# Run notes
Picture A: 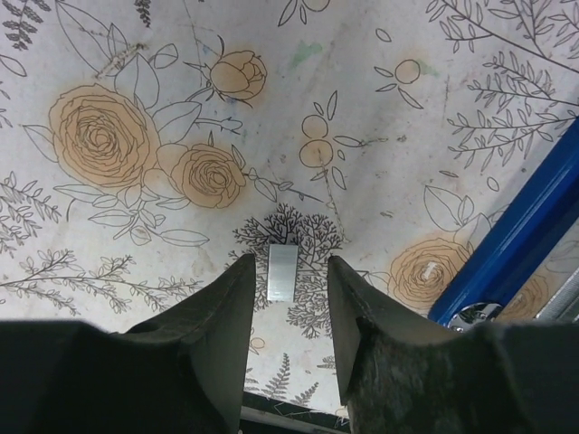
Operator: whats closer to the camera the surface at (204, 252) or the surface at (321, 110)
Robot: It looks like the surface at (321, 110) is nearer.
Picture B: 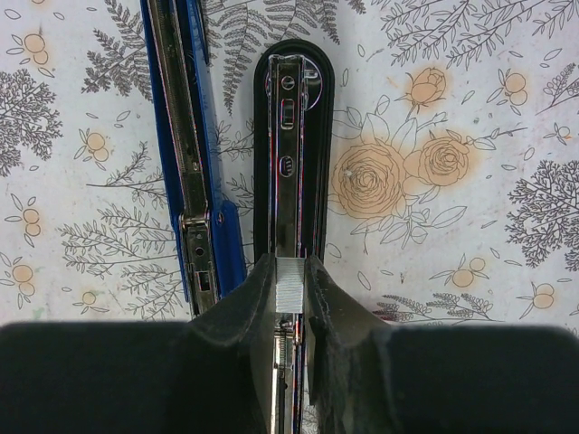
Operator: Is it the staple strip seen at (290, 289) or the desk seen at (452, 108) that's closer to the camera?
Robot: Going with the staple strip.
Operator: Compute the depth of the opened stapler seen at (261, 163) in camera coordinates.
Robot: That's 18.2 centimetres.
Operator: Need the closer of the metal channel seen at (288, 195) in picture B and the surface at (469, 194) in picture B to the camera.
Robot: The metal channel seen at (288, 195) in picture B is closest.
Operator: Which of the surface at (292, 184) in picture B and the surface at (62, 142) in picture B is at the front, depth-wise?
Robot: The surface at (292, 184) in picture B, it seems.
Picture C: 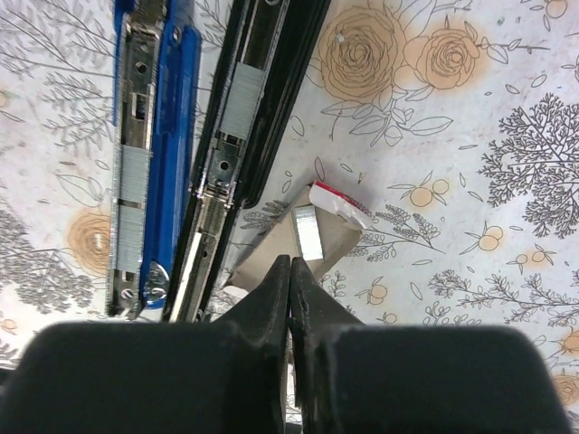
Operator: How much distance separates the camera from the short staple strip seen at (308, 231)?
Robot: Around 19.3 centimetres.
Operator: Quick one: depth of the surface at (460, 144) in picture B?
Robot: Its depth is about 18.7 centimetres.
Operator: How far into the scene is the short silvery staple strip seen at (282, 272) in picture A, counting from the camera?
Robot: Estimated at 15.7 centimetres.
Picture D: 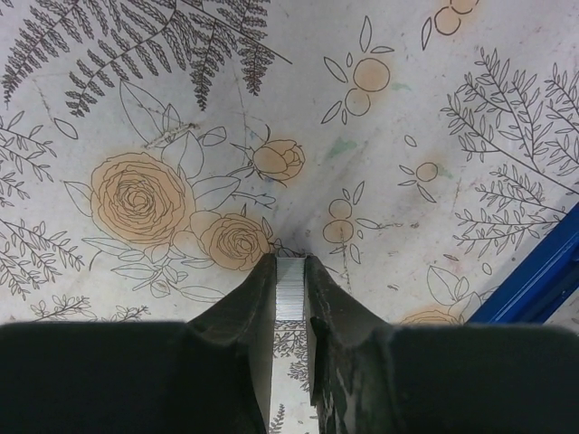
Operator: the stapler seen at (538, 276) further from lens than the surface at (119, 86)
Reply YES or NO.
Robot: YES.
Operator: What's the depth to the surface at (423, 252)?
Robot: Somewhere near 15.3 centimetres.
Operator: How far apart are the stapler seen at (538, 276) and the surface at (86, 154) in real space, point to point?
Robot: About 19.0 centimetres.
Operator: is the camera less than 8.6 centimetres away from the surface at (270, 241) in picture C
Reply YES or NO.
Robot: NO.
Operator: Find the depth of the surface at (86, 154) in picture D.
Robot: It's roughly 13.0 centimetres from the lens.
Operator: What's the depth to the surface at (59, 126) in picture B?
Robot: It's roughly 19.6 centimetres from the lens.
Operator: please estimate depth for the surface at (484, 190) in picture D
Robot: The camera is 14.2 centimetres from the surface at (484, 190) in picture D.
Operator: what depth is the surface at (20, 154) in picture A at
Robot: The surface at (20, 154) in picture A sits about 13.4 centimetres away.
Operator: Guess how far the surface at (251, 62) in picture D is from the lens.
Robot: Maybe 11.9 centimetres.
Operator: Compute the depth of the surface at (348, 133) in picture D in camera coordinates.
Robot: 13.0 centimetres from the camera.
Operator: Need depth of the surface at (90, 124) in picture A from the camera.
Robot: Estimated at 12.9 centimetres.
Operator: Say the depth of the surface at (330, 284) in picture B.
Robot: Looks like 10.9 centimetres.
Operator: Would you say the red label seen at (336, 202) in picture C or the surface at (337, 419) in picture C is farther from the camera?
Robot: I'd go with the red label seen at (336, 202) in picture C.
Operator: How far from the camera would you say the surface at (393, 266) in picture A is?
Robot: Close to 15.7 centimetres.
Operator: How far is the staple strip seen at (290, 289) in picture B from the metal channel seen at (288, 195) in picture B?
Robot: Around 4.2 centimetres.
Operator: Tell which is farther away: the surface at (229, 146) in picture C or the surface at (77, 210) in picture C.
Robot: Farther: the surface at (77, 210) in picture C
